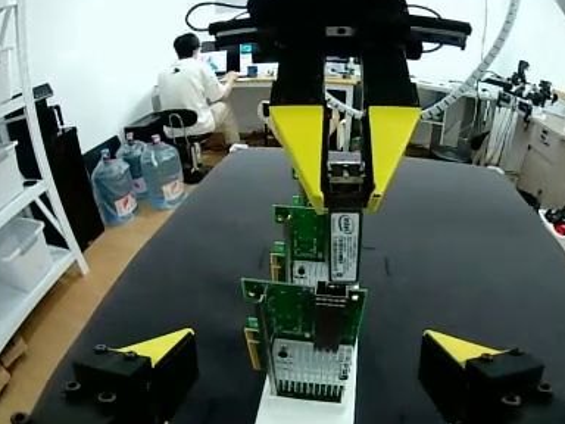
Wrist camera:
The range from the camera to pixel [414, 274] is 36.4cm.
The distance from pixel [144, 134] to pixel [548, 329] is 242.9cm.
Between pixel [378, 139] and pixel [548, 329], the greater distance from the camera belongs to pixel [548, 329].
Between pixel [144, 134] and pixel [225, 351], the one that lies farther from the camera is pixel [144, 134].
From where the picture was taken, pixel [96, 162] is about 203.7cm away.
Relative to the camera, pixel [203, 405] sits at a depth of 22.9cm.
